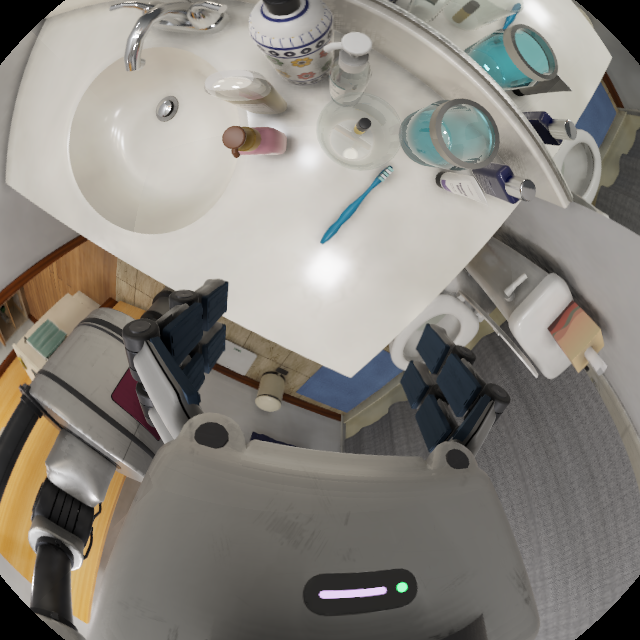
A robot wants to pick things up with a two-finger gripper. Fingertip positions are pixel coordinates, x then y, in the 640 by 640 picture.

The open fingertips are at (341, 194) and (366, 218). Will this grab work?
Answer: Yes

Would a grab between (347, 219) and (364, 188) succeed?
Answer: No

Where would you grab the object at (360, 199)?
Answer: [[344, 197], [363, 213]]

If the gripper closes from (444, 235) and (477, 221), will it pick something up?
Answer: No

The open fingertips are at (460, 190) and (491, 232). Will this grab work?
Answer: No

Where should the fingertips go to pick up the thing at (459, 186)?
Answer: [[458, 168], [474, 207]]

